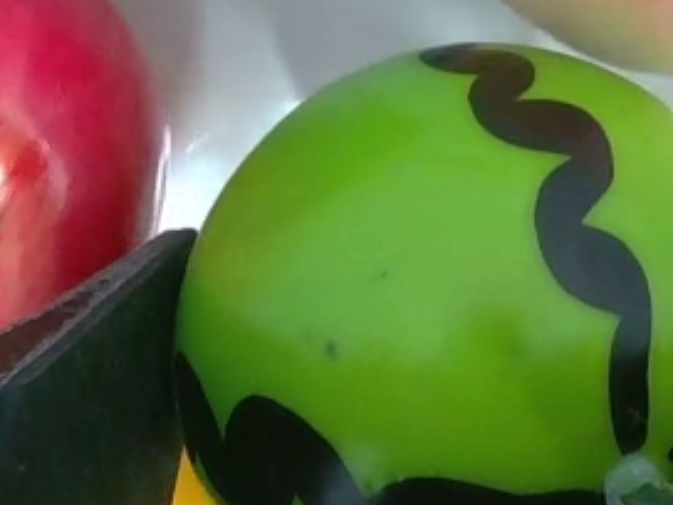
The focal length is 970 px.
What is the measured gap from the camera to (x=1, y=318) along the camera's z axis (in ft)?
0.462

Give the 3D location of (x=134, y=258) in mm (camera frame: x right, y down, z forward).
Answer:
(-26, 0, 135)

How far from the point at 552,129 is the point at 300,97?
0.314 feet

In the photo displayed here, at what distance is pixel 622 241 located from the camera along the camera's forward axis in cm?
10.2

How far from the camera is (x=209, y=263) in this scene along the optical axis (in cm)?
11.9

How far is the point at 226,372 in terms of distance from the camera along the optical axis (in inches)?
4.47

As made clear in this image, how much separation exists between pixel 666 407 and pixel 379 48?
108mm

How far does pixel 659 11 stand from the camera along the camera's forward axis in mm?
120

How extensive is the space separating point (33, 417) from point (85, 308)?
2.1cm

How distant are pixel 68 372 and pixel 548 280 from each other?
0.161 feet

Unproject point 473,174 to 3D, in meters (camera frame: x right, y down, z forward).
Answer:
(0.015, -0.008, 0.105)

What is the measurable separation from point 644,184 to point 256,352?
0.047m

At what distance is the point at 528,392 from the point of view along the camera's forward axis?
0.327 ft

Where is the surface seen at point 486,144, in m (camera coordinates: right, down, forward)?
(0.017, -0.012, 0.107)

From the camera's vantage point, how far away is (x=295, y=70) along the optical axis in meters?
0.194

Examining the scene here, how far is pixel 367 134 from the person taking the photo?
11.1 centimetres

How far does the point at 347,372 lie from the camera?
0.103 metres

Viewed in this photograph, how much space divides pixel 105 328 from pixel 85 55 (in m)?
0.046
